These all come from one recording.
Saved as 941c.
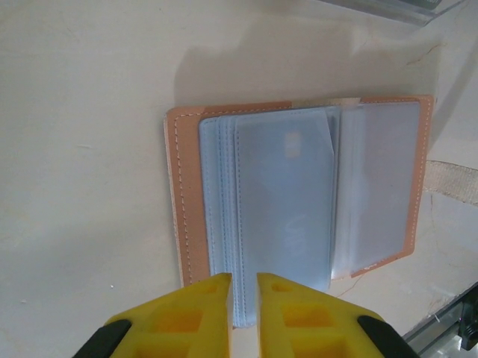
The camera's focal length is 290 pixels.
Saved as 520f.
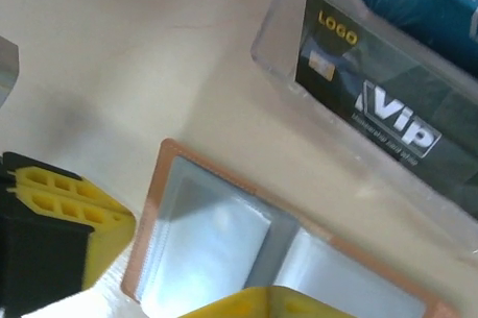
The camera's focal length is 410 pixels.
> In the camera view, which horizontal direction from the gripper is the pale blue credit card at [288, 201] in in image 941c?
right
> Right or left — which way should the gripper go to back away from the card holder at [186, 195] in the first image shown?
right
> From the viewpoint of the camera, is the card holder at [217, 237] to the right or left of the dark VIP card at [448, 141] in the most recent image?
left
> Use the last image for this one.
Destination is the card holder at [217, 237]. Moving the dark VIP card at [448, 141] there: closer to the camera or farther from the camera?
farther
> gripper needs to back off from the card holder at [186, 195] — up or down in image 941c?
down
